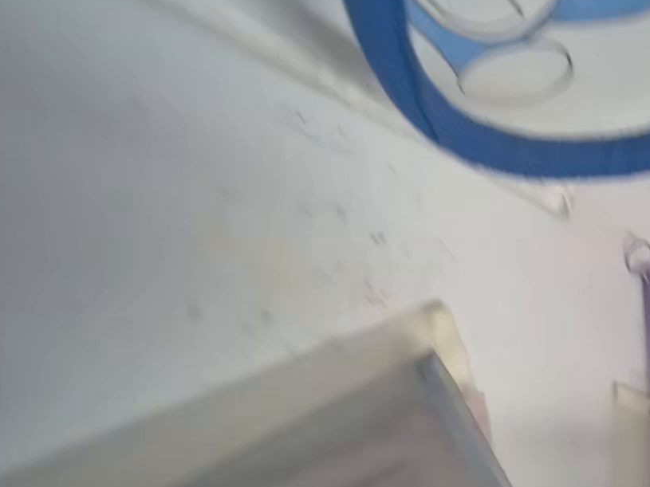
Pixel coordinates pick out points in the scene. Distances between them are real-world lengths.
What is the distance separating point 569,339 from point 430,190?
14.7 cm

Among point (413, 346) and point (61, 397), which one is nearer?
point (61, 397)

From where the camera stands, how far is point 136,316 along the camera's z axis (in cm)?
18.5

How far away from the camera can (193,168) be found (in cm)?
20.8

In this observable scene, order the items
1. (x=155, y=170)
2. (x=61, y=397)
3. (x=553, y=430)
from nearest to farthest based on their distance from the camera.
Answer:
1. (x=61, y=397)
2. (x=155, y=170)
3. (x=553, y=430)

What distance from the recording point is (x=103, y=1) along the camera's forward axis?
20.3 centimetres

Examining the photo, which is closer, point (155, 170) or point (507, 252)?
point (155, 170)

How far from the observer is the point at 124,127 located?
19.8 cm

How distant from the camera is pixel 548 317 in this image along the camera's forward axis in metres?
0.32

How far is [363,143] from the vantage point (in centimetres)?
25.7

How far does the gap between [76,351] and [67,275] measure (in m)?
0.02

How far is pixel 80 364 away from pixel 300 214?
0.09m

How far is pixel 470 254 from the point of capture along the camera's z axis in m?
0.29

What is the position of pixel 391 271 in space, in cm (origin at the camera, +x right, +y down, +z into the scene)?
(3.2, 1.3, 25.2)

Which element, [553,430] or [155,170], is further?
[553,430]

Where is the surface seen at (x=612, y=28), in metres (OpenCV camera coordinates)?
(0.110, -0.077, 0.200)

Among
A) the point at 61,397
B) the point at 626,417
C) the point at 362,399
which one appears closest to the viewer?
the point at 61,397

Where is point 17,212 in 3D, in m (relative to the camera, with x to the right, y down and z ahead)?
(-0.079, -0.005, 0.176)

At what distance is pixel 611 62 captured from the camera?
0.22 metres

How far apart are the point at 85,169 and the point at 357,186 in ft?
0.34

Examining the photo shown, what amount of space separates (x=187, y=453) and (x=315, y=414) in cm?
5.0

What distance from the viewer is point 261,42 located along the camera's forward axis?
0.23m

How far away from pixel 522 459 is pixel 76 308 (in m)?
0.23
